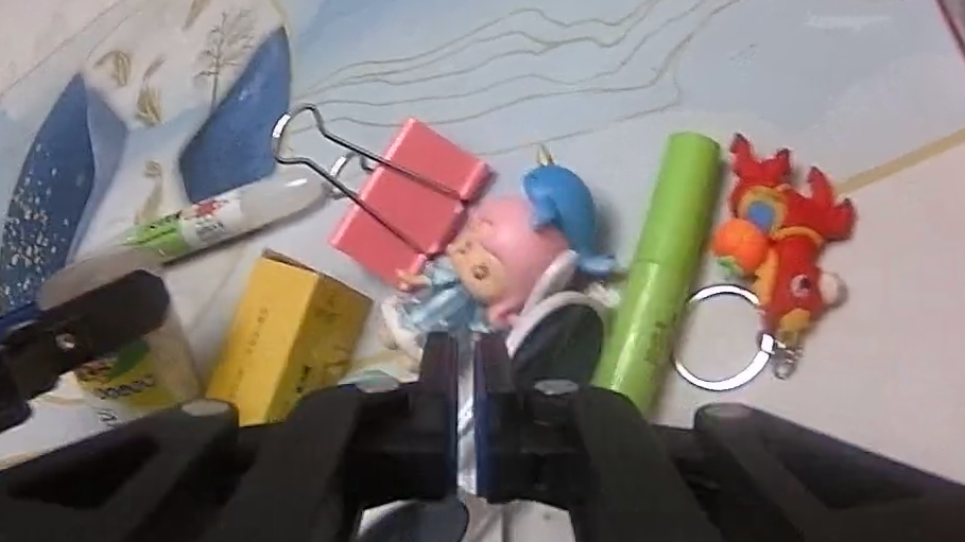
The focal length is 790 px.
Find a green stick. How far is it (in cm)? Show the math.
Pixel: (661, 269)
Opposite edges: (630, 262), (697, 281)
Apparent size = √((697 - 630)² + (281 - 262)²) = 70 px
Physical size ≈ 2.0 cm
Depth = focal length · physical size / apparent size = 790 · 2.0 / 70 = 22.6 cm
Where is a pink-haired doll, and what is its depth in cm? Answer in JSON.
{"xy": [502, 259], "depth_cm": 22.6}
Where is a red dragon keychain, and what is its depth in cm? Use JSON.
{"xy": [779, 247], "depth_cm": 19.9}
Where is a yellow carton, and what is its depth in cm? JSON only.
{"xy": [287, 334], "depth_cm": 24.4}
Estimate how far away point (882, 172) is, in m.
0.204
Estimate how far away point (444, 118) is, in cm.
29.4
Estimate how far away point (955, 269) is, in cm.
18.2
